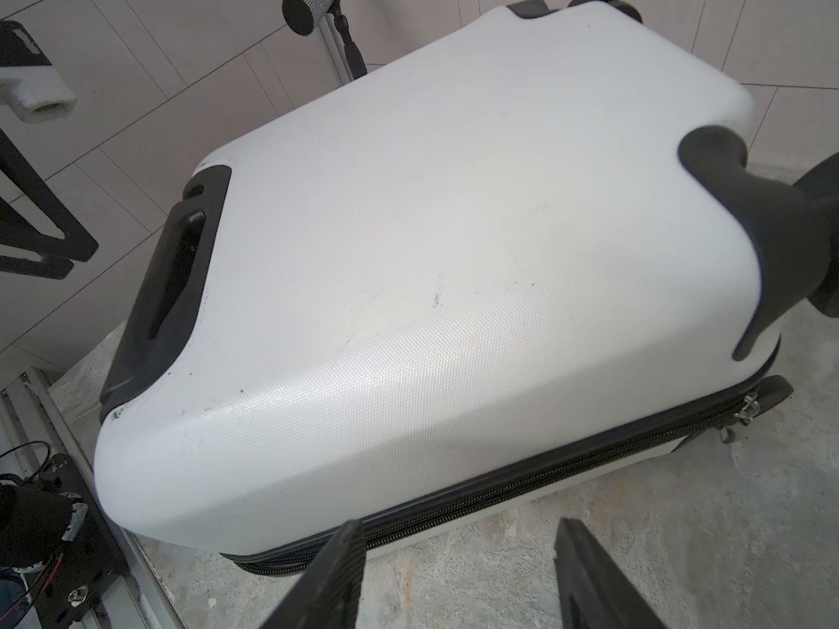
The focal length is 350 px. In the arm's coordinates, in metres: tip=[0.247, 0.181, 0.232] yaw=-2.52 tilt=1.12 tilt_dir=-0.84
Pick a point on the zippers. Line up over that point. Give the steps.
Zippers: at (516, 488)
Going straight down, the gripper lands at: (523, 588)
Gap right in the picture ≈ 0.009 m
Gap up in the picture ≈ 0.034 m
Picture right, in the arm's axes = (cos(yaw), sin(yaw)) = (cos(-2.52), sin(-2.52)) = (-0.813, -0.582)
Picture up, in the arm's axes = (-sin(yaw), cos(yaw)) = (0.582, -0.813)
Move = gap right * picture right + gap up * picture up = 0.009 * (-0.813, -0.582) + 0.034 * (0.582, -0.813) = (0.012, -0.033) m
Goal = tip + move = (0.247, 0.181) + (0.012, -0.033) = (0.259, 0.148) m
Distance to move = sqrt(0.012^2 + (-0.033)^2) = 0.035 m
Lined up to begin with (within 0.02 m)? 0.035 >= 0.02, so no
